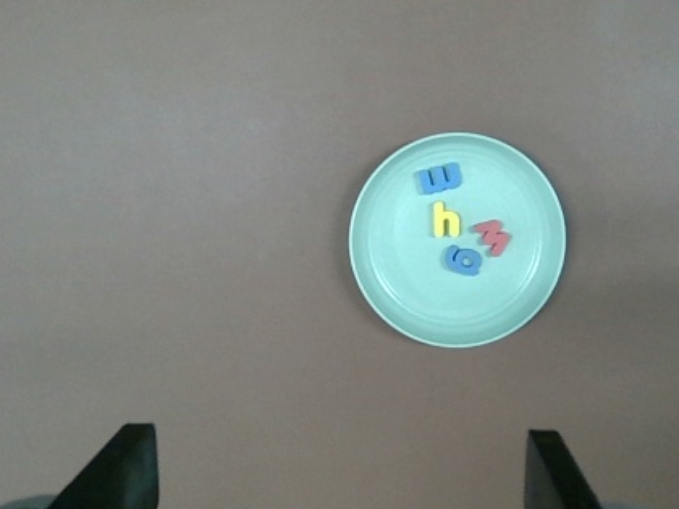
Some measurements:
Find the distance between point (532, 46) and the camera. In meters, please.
0.567m.
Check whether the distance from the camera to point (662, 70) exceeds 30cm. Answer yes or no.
Yes.
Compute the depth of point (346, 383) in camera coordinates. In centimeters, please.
62.8cm.
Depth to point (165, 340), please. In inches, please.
25.2in.
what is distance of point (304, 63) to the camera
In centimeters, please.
59.0cm.
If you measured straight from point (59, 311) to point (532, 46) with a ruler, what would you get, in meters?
0.530m.
